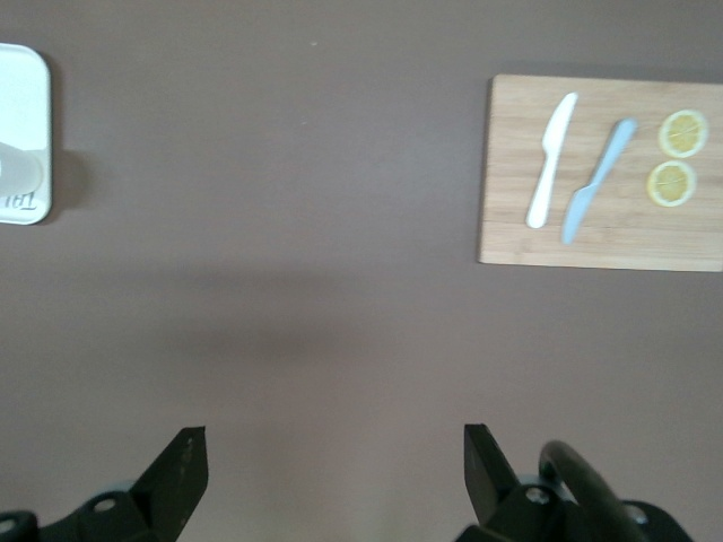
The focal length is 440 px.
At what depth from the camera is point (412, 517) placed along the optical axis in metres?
0.64

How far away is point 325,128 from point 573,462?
520 mm

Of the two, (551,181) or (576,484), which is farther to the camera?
(551,181)

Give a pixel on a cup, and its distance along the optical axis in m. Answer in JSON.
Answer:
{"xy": [17, 174], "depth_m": 0.548}

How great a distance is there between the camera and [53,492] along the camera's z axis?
0.63 metres

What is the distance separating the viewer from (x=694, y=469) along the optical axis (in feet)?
2.07

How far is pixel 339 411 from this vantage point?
614mm

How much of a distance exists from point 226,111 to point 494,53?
0.35 m

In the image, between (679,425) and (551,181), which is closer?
(551,181)

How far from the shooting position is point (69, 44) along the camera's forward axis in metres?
0.55

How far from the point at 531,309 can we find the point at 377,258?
223mm

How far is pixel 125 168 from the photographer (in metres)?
0.57

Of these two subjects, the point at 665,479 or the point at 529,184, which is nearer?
the point at 529,184

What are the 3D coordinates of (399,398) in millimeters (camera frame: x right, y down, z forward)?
(49, 176, 613)

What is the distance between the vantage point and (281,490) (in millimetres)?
630

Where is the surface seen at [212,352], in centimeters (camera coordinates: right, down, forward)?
(-20.8, 11.1, 60.2)

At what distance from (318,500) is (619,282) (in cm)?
52.6

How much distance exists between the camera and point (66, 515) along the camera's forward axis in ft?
2.07
